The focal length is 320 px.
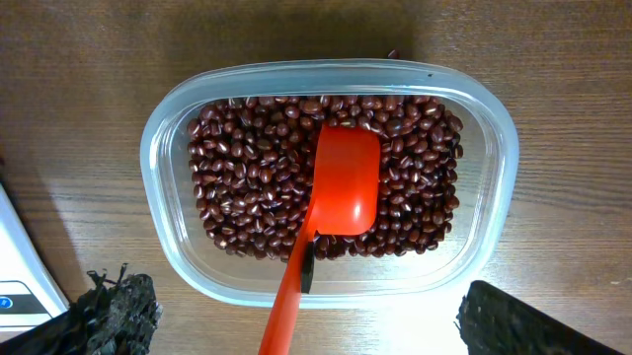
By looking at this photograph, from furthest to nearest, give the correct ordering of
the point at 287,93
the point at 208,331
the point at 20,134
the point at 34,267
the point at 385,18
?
1. the point at 208,331
2. the point at 34,267
3. the point at 20,134
4. the point at 385,18
5. the point at 287,93

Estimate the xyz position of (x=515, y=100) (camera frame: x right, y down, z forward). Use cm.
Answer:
(12.4, -4.7, 19.4)

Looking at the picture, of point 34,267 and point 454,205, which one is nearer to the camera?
point 454,205

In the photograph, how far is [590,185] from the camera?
216 millimetres

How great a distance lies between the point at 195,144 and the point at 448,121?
0.12 meters

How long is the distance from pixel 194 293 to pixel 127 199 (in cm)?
9.4

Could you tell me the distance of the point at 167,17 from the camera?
181 millimetres

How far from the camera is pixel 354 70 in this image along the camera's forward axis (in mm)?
120

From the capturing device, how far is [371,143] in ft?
0.49

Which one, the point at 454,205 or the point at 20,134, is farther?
the point at 20,134

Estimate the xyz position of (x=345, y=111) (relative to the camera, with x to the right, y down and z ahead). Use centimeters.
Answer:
(1.5, -3.0, 14.8)

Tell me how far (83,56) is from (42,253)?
0.17 m

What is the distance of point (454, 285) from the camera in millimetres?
160

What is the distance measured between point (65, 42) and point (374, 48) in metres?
0.18

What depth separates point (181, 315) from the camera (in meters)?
0.28

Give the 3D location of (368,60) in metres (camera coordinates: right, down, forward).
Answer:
(0.022, -0.045, 0.124)

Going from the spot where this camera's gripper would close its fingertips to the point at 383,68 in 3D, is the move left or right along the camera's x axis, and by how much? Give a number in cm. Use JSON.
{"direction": "right", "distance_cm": 2.7}

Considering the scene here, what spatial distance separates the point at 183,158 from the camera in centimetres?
15.3

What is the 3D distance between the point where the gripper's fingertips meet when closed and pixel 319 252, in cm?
8.4

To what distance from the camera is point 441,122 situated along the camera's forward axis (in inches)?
6.08

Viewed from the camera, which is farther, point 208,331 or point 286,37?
point 208,331

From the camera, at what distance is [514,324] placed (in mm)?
72

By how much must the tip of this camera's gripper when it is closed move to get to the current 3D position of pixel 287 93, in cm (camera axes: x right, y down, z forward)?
(-1.0, -6.7, 2.9)

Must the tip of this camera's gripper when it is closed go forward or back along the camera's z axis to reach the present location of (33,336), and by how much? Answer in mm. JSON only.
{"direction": "back", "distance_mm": 36}

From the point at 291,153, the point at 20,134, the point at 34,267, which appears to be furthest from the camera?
the point at 34,267

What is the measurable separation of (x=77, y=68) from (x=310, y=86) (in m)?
0.16

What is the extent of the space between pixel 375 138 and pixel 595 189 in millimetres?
178
